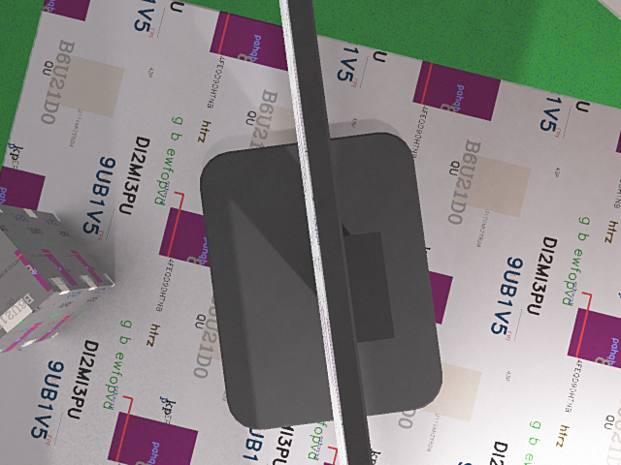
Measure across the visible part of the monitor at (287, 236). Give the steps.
True size ≈ 16.9 cm
Edges: (208, 247), (421, 220)
Apparent size = √((421 - 208)² + (247 - 220)²) = 215 px
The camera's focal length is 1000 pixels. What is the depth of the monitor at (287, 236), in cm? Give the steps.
Depth = focal length · true size / apparent size = 1000 · 16.9 / 215 = 78.6 cm
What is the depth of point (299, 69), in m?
0.328
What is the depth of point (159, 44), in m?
0.795
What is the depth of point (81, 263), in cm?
73.3
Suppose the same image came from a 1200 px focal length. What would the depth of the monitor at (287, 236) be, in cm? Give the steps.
Depth = focal length · true size / apparent size = 1200 · 16.9 / 215 = 94.3 cm
